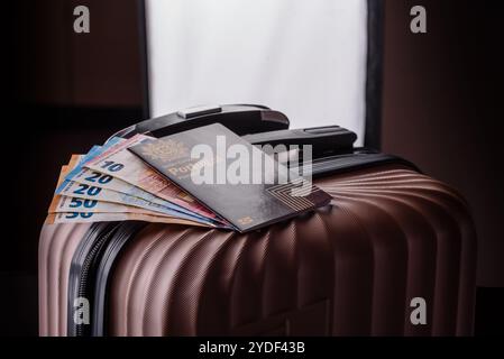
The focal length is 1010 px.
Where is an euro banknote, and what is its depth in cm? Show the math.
Position in the image: (107, 209)
Opposite edges: (53, 198), (214, 224)
Apparent size = √((214 − 53)² + (224 − 198)²) = 163 px
Real size ≈ 12.2 cm
Depth = focal length × real size / apparent size = 1010 × 12.2 / 163 = 75.6 cm
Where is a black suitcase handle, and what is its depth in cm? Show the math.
Position in the image: (211, 116)
Opposite edges: (112, 136), (285, 116)
Apparent size = √((285 − 112)² + (136 − 116)²) = 174 px
Real size ≈ 15.5 cm
Depth = focal length × real size / apparent size = 1010 × 15.5 / 174 = 90.0 cm
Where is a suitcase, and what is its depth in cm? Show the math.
Position in the image: (275, 261)
Opposite edges: (39, 278), (474, 238)
Apparent size = √((474 − 39)² + (278 − 238)²) = 437 px
Real size ≈ 31.4 cm
Depth = focal length × real size / apparent size = 1010 × 31.4 / 437 = 72.6 cm
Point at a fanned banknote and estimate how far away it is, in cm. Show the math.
Position in the image: (120, 193)
Opposite edges: (57, 182), (228, 227)
Apparent size = √((228 − 57)² + (227 − 182)²) = 177 px
Real size ≈ 13.1 cm
Depth = focal length × real size / apparent size = 1010 × 13.1 / 177 = 74.8 cm
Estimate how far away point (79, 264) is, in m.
0.744
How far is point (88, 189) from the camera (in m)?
0.776
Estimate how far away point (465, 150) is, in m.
1.151
